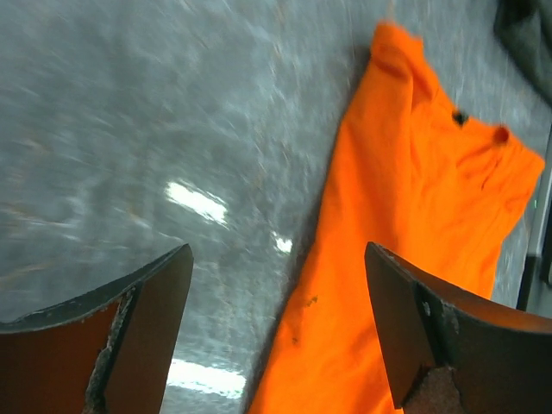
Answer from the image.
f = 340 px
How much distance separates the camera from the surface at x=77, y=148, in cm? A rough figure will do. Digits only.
16
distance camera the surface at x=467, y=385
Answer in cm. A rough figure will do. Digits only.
7
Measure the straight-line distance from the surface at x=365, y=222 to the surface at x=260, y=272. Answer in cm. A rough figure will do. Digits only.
8
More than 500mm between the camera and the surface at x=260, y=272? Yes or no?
no
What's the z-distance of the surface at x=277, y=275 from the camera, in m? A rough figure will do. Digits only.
0.21
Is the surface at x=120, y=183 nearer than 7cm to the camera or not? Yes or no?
no
